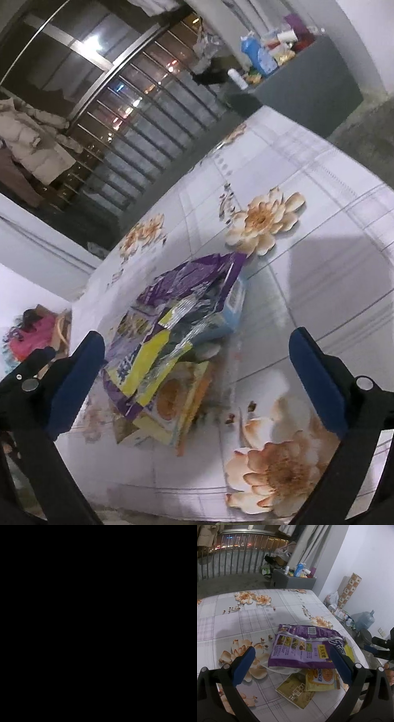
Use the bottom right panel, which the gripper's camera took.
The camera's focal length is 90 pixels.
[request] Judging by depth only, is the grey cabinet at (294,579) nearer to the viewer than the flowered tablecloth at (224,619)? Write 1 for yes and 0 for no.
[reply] 0
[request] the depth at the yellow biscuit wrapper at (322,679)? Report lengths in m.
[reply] 0.191 m.
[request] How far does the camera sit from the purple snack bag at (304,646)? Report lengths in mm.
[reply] 225 mm.
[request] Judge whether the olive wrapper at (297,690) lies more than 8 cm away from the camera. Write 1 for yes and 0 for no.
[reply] 1
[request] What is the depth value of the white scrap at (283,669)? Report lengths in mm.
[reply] 213 mm.
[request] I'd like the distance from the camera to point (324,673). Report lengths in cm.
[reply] 20.6 cm.
